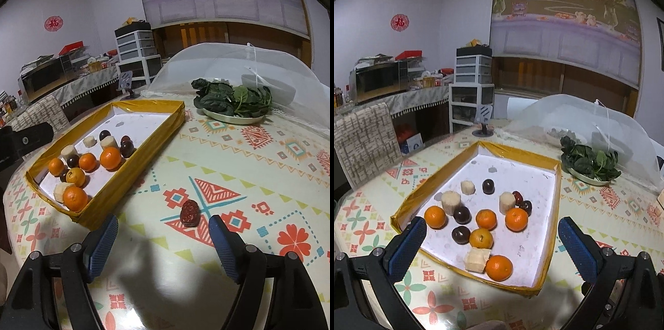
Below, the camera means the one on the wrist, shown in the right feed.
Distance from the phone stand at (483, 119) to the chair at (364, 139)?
685 mm

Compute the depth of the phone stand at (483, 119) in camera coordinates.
550 mm

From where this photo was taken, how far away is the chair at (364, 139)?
619 mm

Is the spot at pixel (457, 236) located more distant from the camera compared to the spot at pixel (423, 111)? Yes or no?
no

